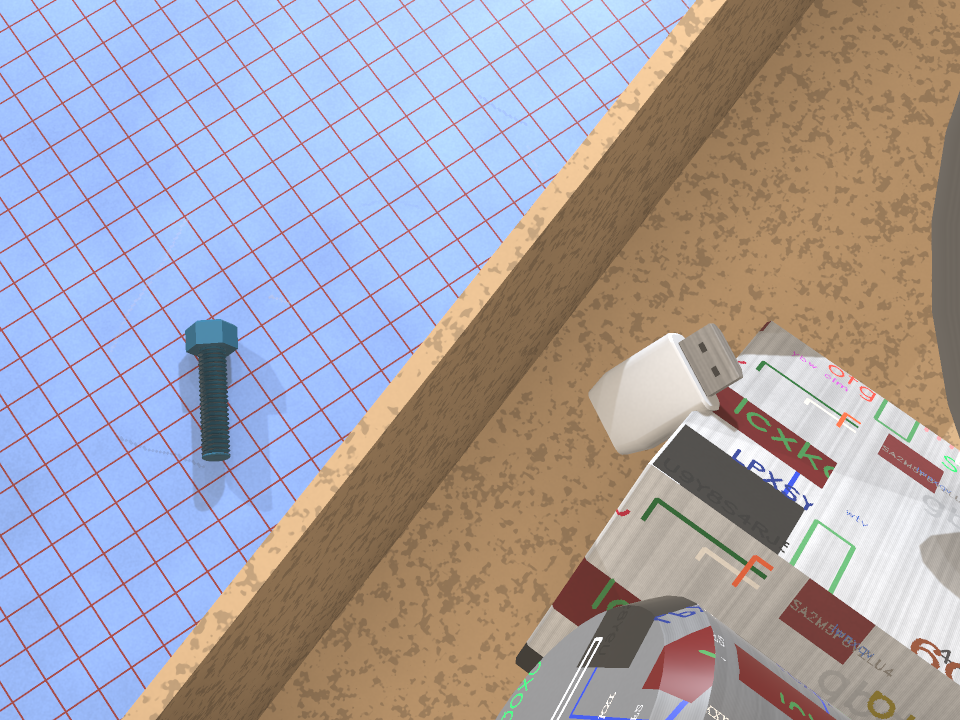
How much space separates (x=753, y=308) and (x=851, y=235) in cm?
3.7

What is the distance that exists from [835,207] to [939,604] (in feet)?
0.535

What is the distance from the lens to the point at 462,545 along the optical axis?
46.6 cm

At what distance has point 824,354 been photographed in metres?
0.486

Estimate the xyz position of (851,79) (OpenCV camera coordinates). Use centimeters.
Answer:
(11.0, -8.3, 51.3)

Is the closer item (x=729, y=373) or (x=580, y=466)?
(x=729, y=373)

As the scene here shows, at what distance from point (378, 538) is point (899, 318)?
6.48 inches

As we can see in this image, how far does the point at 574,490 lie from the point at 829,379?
8.0 centimetres

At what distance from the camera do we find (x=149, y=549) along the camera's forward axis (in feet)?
1.530

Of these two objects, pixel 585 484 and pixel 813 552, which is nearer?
pixel 813 552

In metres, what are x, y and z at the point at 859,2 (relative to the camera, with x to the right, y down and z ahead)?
(0.114, -0.108, 0.521)

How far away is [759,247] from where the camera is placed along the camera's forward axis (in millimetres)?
495

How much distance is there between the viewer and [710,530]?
0.358m

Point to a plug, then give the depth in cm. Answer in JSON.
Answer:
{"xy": [663, 387], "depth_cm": 38.9}

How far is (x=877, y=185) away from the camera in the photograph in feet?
1.649

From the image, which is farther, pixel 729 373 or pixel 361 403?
pixel 361 403

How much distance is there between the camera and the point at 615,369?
1.298ft

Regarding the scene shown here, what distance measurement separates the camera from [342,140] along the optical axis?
505 mm
